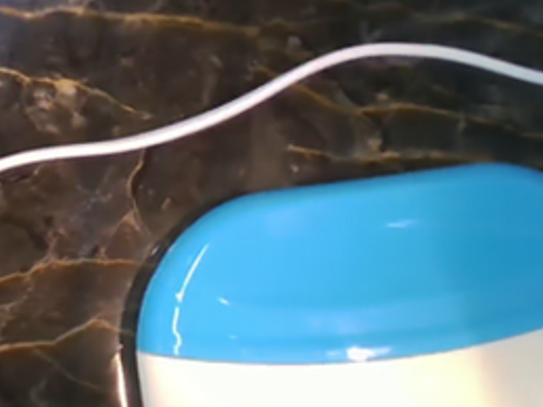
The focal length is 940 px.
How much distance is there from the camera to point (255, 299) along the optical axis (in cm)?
27.7

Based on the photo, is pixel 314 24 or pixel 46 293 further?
pixel 314 24

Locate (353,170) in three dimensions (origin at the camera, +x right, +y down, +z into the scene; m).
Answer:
(0.026, -0.011, 0.311)

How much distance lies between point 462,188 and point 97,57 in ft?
0.392

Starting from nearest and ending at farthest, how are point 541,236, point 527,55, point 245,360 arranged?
point 245,360 → point 541,236 → point 527,55

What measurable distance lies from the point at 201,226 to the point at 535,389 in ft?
0.348

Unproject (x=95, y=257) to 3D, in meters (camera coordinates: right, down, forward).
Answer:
(-0.055, 0.017, 0.290)

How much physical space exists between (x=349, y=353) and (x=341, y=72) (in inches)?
3.67

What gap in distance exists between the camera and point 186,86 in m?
0.300

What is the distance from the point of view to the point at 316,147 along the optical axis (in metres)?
0.309

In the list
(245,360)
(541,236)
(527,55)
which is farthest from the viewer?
(527,55)

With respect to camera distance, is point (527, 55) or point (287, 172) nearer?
point (287, 172)

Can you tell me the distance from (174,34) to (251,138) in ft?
0.136

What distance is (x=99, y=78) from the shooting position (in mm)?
294

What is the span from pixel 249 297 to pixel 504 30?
12.8 cm

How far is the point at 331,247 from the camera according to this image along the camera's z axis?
0.932 feet

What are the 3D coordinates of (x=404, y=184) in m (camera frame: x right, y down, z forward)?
(0.040, -0.006, 0.294)

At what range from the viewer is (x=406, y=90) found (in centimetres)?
31.7

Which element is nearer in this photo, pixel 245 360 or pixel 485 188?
pixel 245 360

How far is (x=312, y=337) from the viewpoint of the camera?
0.906 feet

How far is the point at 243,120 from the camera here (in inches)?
11.95

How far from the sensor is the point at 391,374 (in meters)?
0.276
